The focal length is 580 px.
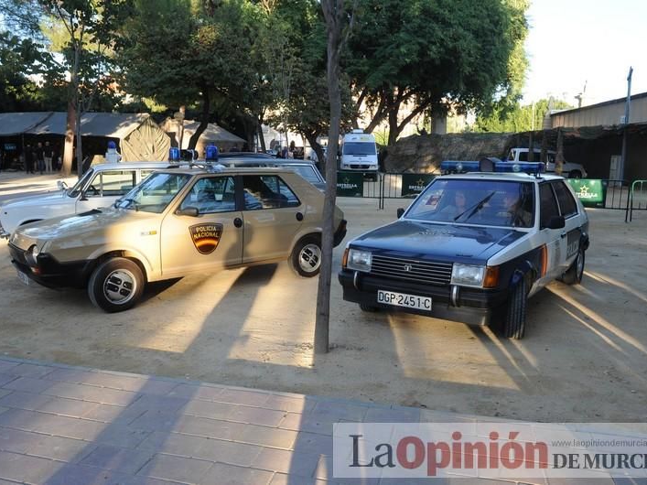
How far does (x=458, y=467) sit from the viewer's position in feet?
10.5

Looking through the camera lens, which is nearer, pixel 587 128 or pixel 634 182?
pixel 634 182

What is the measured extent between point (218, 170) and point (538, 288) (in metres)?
4.05

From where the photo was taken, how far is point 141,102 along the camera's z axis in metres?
38.1

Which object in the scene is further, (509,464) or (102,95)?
(102,95)

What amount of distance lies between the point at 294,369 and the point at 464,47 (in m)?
30.1

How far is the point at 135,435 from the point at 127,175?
651cm

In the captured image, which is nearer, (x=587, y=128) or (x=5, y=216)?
(x=5, y=216)

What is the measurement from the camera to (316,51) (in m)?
32.1

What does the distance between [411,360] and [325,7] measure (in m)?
3.08

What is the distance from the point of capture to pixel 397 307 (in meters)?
5.56

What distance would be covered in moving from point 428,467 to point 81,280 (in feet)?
14.7

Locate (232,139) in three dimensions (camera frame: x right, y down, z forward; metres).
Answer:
(-6.27, -7.12, 40.13)

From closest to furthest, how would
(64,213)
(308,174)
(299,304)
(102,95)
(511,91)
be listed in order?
(299,304) < (64,213) < (308,174) < (102,95) < (511,91)

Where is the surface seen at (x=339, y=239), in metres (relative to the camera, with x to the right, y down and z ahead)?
(0.23, -0.05, 8.67)

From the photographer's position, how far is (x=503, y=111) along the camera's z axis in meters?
42.2

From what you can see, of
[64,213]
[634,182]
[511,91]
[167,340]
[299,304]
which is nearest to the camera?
[167,340]

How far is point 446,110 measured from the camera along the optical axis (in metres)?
39.6

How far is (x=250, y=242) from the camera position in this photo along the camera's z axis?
7455mm

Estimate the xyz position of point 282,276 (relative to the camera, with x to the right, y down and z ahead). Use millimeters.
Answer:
(-597, 497, 8406)

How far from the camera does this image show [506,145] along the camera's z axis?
108 feet

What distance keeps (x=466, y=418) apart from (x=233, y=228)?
429 cm

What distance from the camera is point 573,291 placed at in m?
7.64
